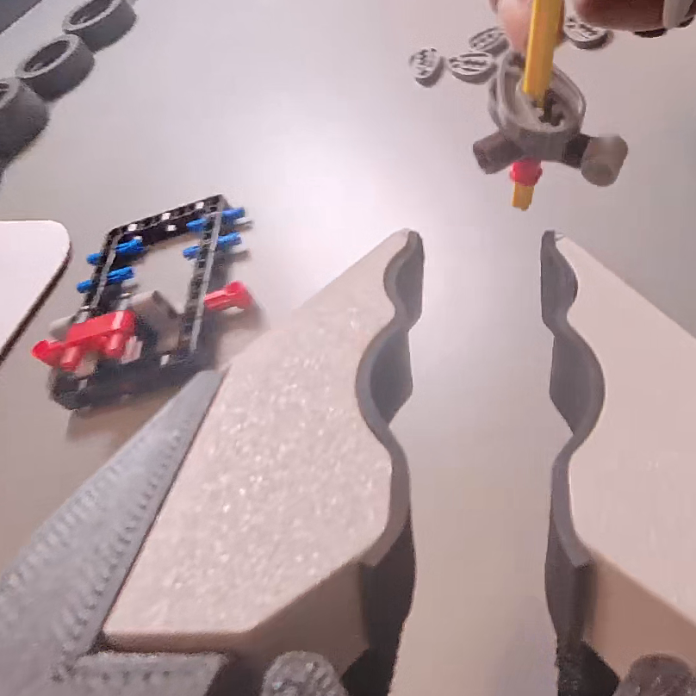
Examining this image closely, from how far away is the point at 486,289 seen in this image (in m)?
0.224

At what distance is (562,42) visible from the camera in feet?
0.917

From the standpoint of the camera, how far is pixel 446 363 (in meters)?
0.215

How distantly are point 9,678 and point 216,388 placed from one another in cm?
3.9

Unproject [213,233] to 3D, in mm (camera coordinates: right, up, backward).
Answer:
(-49, 47, -289)

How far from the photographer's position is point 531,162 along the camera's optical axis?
0.126m

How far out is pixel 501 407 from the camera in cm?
19.8

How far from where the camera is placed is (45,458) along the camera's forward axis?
26.8 cm

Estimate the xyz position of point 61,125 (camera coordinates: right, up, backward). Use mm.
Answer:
(-151, 126, -417)

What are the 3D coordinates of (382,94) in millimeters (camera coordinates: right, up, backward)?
(19, 117, -312)

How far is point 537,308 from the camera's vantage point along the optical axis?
21.1cm

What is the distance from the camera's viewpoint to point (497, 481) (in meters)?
0.186

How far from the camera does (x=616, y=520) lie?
71mm
